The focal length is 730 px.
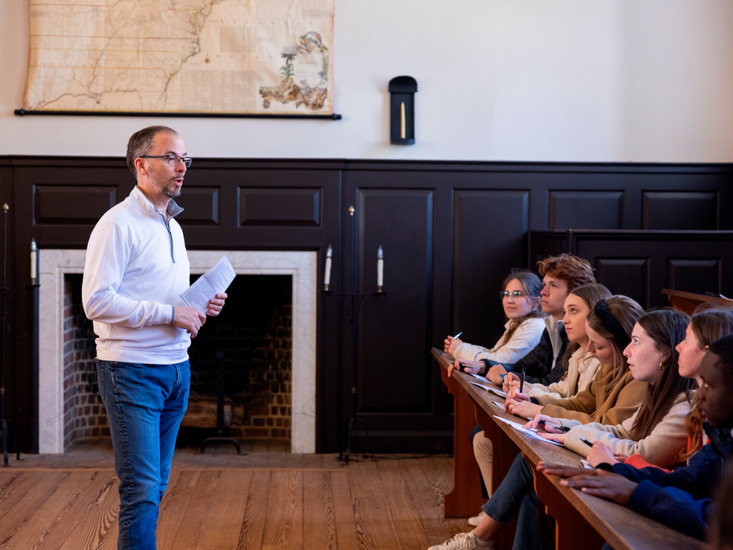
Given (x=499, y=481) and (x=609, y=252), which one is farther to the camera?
(x=609, y=252)

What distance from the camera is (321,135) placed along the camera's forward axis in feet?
15.8

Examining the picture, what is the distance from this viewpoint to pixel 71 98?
4691mm

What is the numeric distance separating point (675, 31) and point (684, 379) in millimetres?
3544

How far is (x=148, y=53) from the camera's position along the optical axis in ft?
15.4

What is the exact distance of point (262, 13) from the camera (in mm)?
4744

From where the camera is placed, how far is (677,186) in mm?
4936

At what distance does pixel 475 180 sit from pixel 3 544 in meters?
3.40

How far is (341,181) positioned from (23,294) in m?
2.20

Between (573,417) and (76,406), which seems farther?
(76,406)

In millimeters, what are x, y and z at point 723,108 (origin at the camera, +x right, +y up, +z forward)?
(2382, 1112, 4896)

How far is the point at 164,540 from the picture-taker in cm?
333

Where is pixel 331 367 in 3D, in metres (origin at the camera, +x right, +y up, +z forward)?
(-0.23, -0.62, 4.87)

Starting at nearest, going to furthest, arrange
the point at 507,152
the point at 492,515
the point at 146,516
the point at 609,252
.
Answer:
the point at 146,516, the point at 492,515, the point at 609,252, the point at 507,152

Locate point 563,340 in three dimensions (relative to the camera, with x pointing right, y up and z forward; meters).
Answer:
(0.90, -0.30, 3.33)

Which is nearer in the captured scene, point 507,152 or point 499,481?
point 499,481

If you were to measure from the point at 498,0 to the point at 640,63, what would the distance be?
3.40ft

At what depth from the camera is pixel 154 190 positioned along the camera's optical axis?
2.47 metres

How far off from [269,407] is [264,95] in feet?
7.27

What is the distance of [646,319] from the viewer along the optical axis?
7.35ft

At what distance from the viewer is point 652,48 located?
16.0ft

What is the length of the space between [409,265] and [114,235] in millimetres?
2818

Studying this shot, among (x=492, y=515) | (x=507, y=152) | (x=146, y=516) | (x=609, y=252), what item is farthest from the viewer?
(x=507, y=152)
